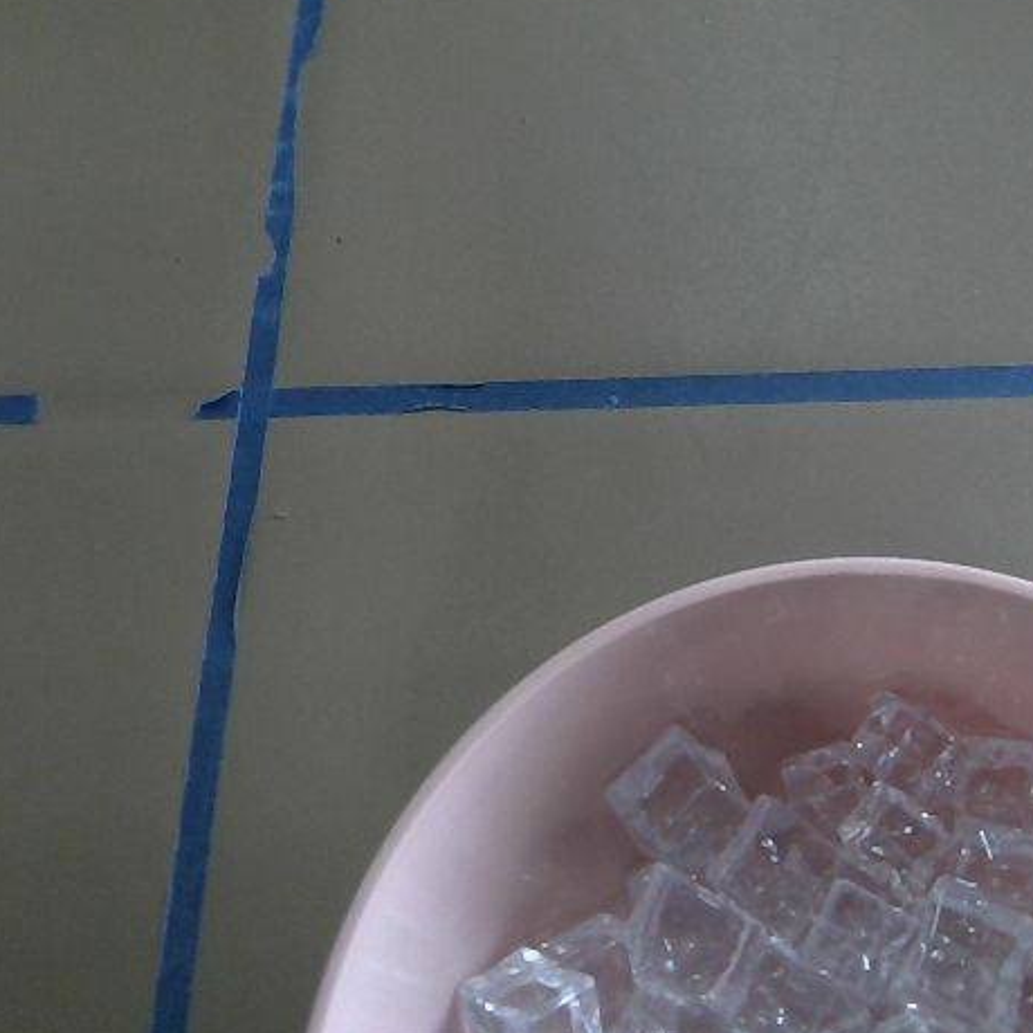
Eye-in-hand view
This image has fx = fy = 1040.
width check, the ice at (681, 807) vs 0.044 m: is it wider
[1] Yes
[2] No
2

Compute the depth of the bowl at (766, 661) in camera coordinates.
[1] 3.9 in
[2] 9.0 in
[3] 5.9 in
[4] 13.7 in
2

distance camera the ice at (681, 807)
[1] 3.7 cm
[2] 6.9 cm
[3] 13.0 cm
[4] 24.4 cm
4

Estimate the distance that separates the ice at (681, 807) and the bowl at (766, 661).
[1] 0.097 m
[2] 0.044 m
2

